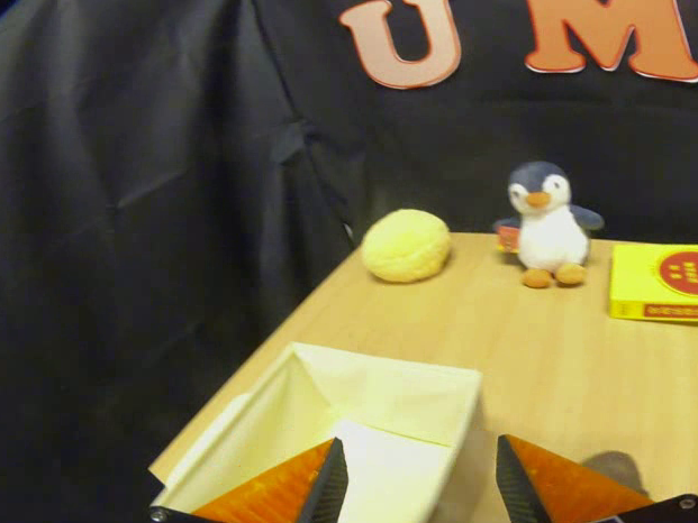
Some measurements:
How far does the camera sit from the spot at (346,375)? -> Approximately 32.4 cm.
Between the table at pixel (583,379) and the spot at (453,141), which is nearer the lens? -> the table at pixel (583,379)
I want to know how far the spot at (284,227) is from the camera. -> Estimated at 107.6 cm.
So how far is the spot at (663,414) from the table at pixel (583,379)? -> Close to 12.0 cm.
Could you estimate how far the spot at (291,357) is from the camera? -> Maybe 35.0 cm.
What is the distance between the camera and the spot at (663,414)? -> 26.5 cm from the camera.
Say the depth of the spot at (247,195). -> Depth: 102.7 cm.
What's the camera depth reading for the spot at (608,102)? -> Approximately 51.7 cm.
